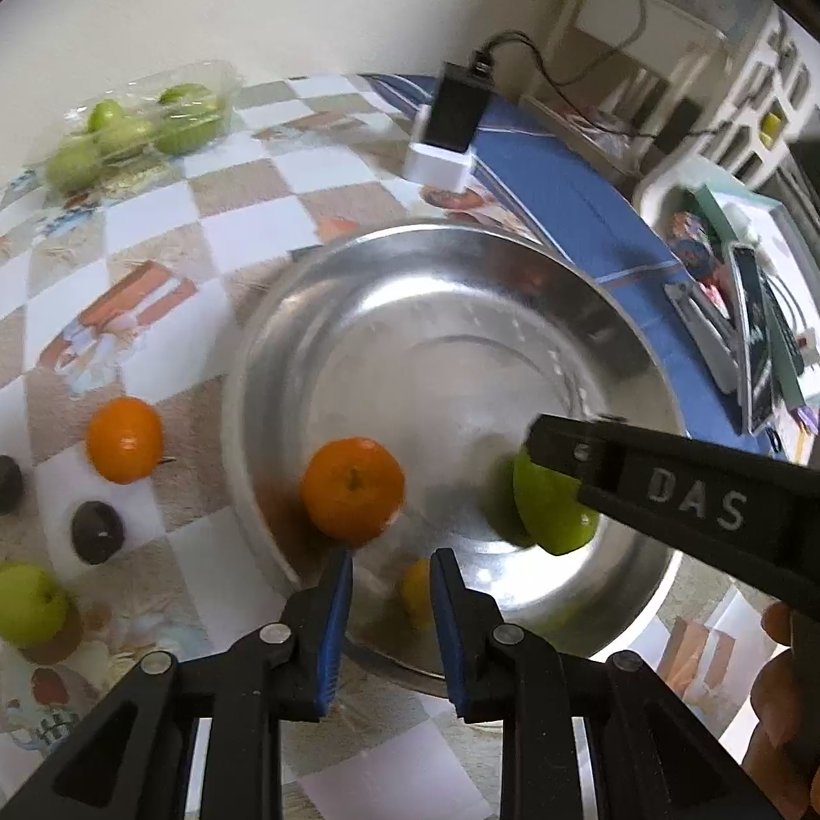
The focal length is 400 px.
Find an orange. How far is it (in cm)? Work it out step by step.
Position in the image: (352, 484)
Endpoints: (322, 532), (380, 445)
Apparent size = sqrt((380 - 322)^2 + (532 - 445)^2) = 105 px
Real size: about 3.9 cm
Depth = focal length * real size / apparent size = 400 * 3.9 / 105 = 14.9 cm
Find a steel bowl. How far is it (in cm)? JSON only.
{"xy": [428, 338], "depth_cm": 20.2}
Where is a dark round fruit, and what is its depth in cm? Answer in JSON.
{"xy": [97, 531], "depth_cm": 12.8}
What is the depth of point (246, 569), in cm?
15.4
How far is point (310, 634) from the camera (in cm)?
7.6
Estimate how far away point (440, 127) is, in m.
0.21
